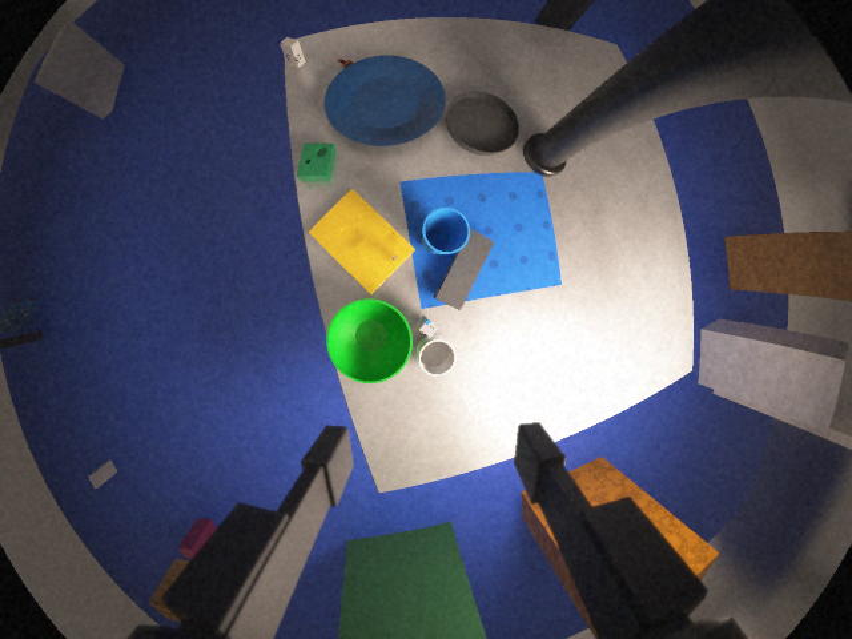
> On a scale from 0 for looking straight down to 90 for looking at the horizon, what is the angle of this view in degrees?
Around 10 deg.
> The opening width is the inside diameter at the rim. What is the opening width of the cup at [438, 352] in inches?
Around 2.1 inches.
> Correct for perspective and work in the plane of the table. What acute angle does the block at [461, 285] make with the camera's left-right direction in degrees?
Around 63 deg.
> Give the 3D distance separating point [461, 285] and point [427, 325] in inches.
Around 3.6 inches.
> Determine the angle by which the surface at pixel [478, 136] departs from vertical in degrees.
Around 90 deg.
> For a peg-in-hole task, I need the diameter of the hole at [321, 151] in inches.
Around 0.8 inches.
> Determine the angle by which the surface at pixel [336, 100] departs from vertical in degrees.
Around 64 deg.
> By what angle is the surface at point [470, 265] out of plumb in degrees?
Around 90 deg.
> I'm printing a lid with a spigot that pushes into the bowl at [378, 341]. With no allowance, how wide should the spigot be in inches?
Around 4.8 inches.
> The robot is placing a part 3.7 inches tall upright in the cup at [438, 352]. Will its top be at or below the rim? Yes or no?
No.
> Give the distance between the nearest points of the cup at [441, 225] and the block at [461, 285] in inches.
Around 0.6 inches.
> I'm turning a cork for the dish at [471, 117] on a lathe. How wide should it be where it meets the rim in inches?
Around 5.4 inches.
